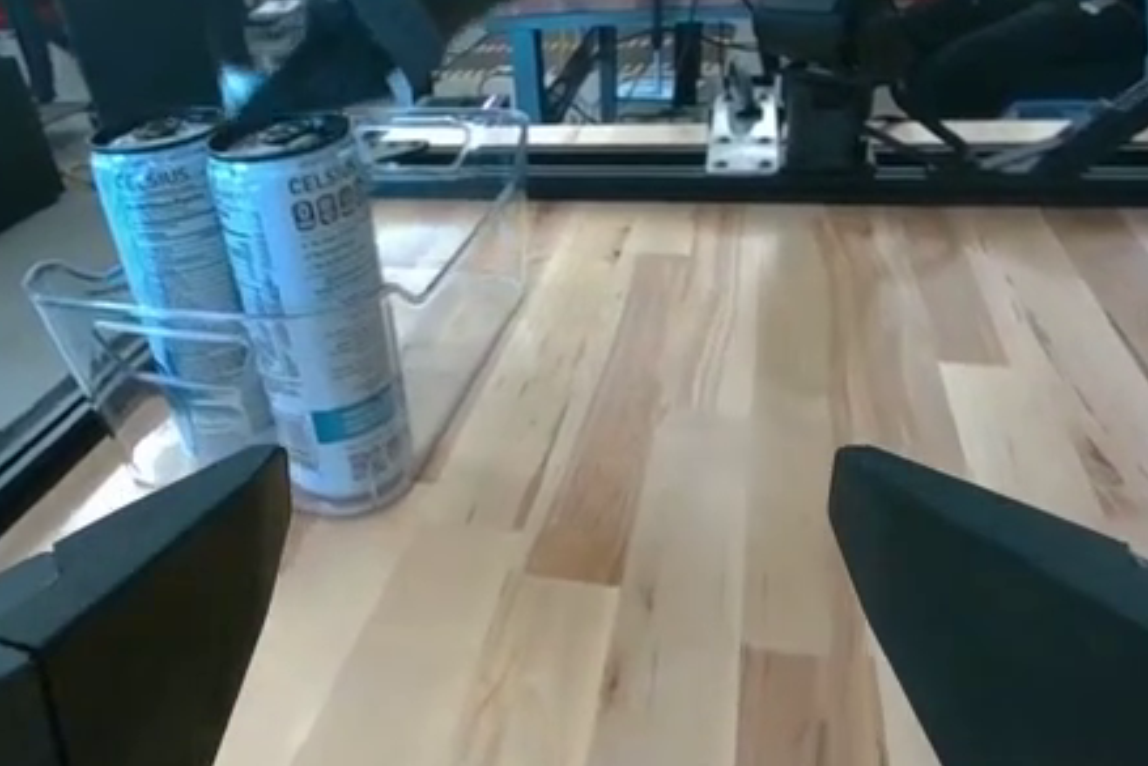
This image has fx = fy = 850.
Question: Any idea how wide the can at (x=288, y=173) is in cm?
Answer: 5.2 centimeters

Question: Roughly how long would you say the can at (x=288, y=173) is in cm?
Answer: 16.4 centimeters

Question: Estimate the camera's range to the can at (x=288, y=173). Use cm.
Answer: 30.1 centimeters

